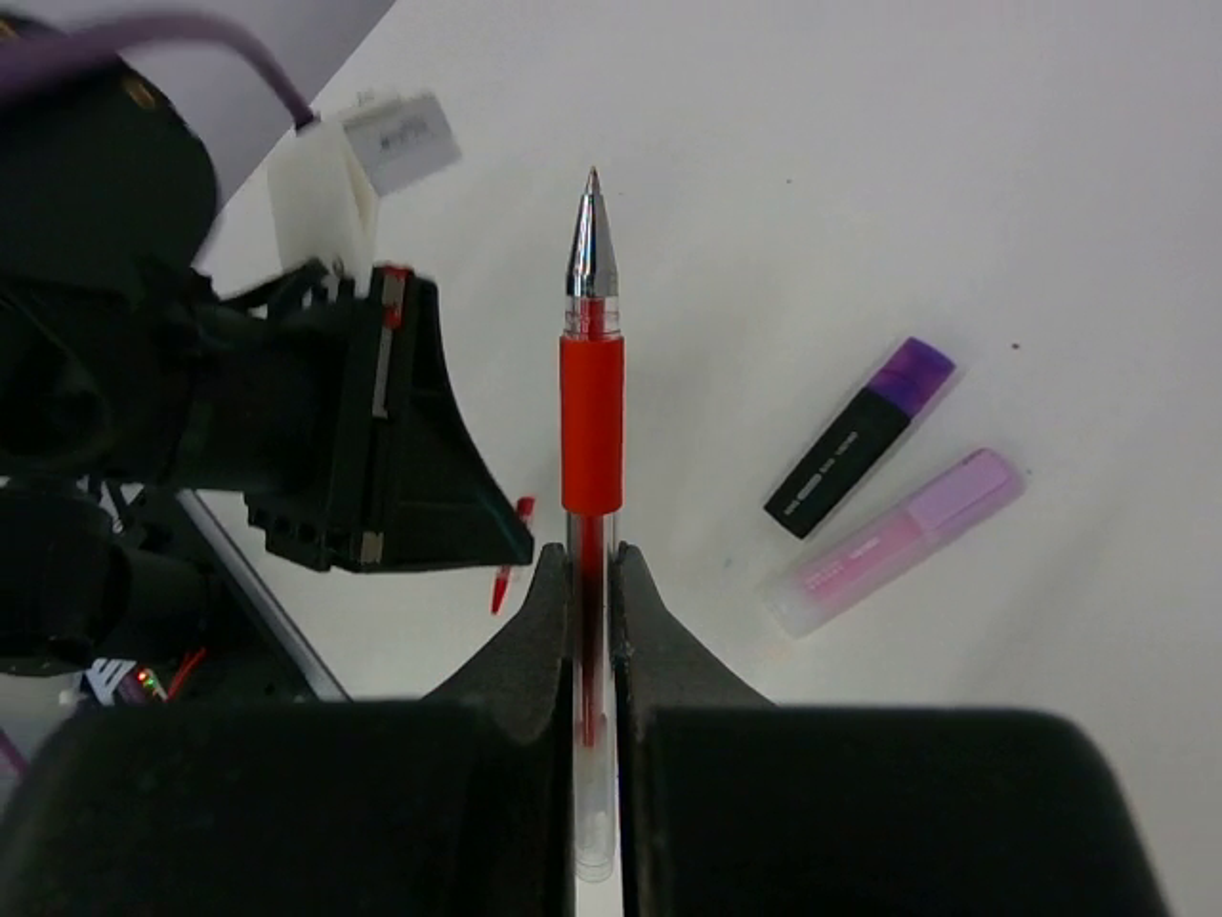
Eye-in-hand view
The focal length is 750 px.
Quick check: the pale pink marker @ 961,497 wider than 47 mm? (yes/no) No
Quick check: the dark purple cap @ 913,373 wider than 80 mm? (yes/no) No
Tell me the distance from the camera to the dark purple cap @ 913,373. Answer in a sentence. The distance between the camera and the dark purple cap @ 913,373 comes out to 334 mm.
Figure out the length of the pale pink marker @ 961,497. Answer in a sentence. Lengthwise, the pale pink marker @ 961,497 comes in at around 116 mm.
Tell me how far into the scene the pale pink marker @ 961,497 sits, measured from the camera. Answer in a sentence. From the lens, the pale pink marker @ 961,497 is about 310 mm away.
